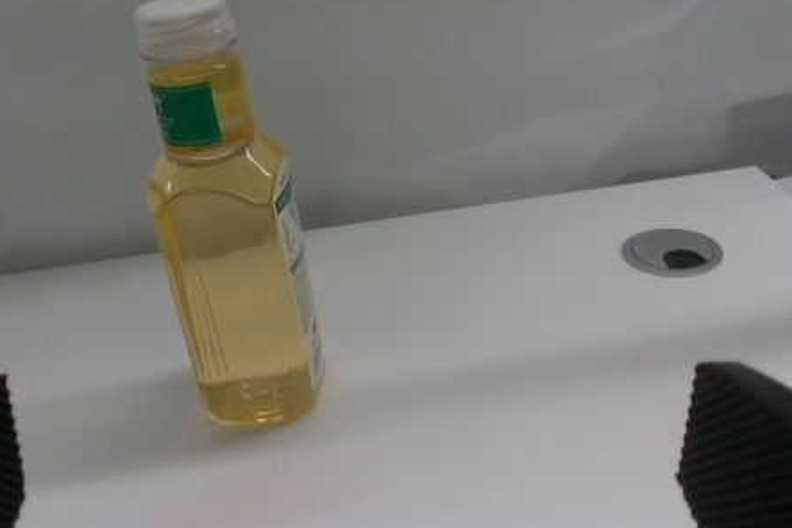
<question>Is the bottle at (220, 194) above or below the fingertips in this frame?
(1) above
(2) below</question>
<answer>(1) above</answer>
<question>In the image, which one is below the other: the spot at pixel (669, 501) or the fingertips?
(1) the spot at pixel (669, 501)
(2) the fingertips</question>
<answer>(1) the spot at pixel (669, 501)</answer>
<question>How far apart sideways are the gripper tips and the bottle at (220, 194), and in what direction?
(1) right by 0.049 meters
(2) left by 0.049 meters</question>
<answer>(2) left by 0.049 meters</answer>
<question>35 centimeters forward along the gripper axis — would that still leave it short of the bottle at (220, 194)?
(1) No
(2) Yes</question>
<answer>(1) No</answer>
